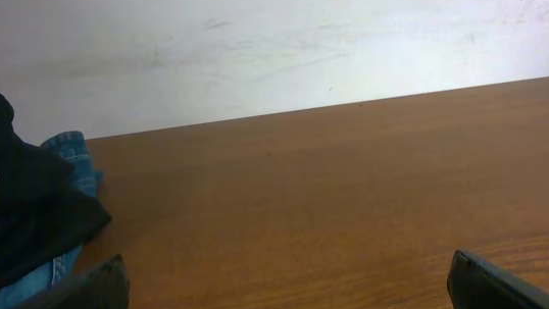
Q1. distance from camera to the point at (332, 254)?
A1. 319 millimeters.

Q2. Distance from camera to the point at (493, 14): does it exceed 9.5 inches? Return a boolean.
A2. True

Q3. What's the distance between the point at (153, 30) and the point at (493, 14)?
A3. 588 millimeters.

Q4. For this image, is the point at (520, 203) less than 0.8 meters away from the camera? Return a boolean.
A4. True

